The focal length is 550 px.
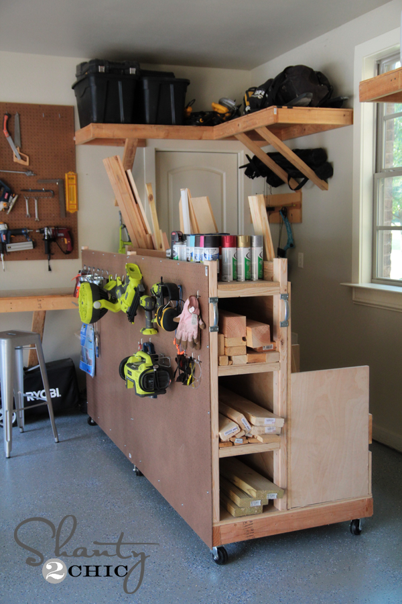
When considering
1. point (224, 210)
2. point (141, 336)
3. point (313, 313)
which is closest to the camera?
point (141, 336)

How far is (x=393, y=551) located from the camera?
2.29 meters

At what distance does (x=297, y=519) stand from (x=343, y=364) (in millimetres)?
1651

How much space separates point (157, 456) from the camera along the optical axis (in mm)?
2684

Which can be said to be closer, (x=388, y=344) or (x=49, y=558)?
(x=49, y=558)

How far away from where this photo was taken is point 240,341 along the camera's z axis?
214 centimetres

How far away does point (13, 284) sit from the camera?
4.40 m

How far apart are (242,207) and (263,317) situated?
9.00 ft

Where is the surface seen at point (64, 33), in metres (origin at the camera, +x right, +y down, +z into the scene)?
(-0.94, -1.86, 3.79)

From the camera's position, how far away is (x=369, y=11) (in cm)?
336

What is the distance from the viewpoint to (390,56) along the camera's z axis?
3.32 metres

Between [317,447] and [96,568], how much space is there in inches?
40.7

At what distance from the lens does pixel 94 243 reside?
4.64 meters

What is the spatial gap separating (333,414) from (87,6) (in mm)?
2750

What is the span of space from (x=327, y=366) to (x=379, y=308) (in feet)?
2.26

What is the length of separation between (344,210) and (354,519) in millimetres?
2049

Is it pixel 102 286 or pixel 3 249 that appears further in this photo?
pixel 3 249

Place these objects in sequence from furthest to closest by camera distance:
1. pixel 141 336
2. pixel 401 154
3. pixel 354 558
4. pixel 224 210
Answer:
1. pixel 224 210
2. pixel 401 154
3. pixel 141 336
4. pixel 354 558

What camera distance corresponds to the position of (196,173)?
4.79 meters

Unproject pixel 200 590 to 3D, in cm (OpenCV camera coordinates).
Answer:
(0, 109, 207)

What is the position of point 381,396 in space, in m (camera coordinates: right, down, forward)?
(1.14, 0.60, 3.46)

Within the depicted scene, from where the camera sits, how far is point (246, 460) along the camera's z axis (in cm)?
261

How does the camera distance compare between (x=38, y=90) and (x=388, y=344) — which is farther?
(x=38, y=90)
